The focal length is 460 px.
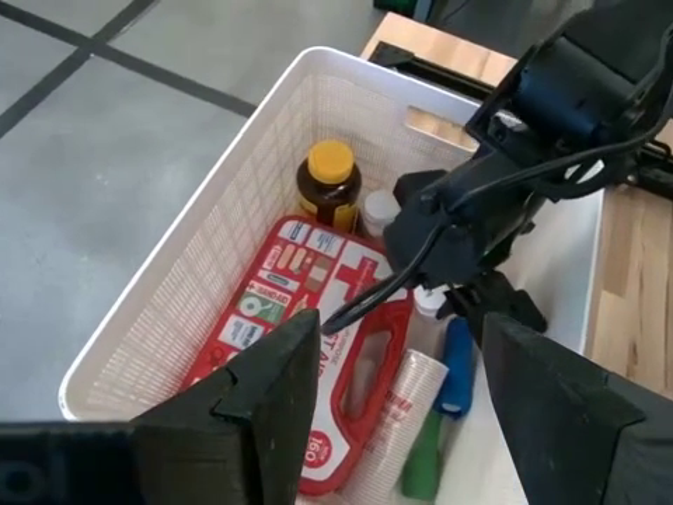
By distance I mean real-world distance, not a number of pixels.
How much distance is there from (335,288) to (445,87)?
0.45 m

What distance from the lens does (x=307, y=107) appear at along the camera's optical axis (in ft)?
1.49

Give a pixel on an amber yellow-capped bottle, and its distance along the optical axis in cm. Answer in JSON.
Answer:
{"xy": [331, 177], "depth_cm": 45.6}

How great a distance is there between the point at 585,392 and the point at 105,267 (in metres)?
1.60

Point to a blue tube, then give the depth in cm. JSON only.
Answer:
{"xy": [456, 368], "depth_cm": 45.5}

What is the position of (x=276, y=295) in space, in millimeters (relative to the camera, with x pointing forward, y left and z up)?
(437, 56, -41)

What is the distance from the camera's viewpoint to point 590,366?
0.07m

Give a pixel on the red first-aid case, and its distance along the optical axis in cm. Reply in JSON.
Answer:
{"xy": [264, 300], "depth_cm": 43.3}

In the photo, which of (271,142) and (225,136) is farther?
(225,136)

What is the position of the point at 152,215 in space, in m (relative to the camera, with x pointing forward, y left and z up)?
(1.567, 0.616, 0.125)

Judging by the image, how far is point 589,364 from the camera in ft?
0.24

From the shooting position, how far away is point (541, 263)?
42.0cm

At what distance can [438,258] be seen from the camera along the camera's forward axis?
0.954 ft

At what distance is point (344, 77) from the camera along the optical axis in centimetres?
43.5

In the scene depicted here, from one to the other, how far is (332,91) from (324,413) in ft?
0.99

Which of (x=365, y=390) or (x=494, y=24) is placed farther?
(x=494, y=24)

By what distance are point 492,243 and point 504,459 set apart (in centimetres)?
16.5

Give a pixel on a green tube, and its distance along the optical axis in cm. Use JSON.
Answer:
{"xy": [417, 460], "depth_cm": 42.7}

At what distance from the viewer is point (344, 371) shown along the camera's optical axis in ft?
1.34

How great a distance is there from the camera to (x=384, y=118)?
17.88 inches

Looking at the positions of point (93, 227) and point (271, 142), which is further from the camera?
point (93, 227)
